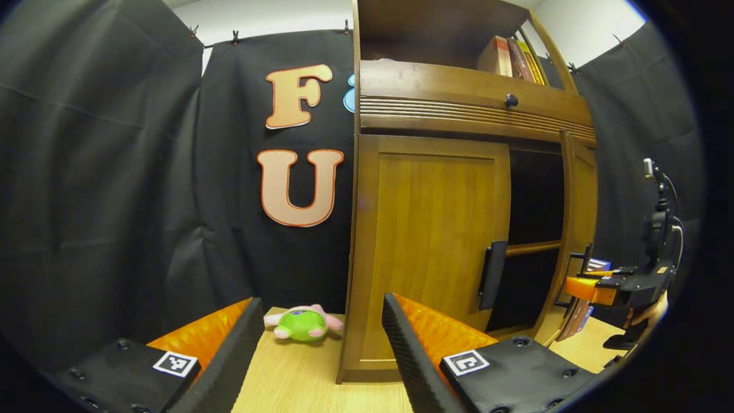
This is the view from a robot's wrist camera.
### the camera and the spot at pixel (x=364, y=71) less than 600mm apart?
Yes

### the camera and the spot at pixel (x=260, y=81) less than 500mm apart?
No

### the camera and the spot at pixel (x=156, y=215) less than 1100mm apart?
Yes

### the camera and the spot at pixel (x=152, y=240) less than 1000mm apart?
Yes

### the camera and the spot at pixel (x=396, y=254) less than 200mm apart?
No

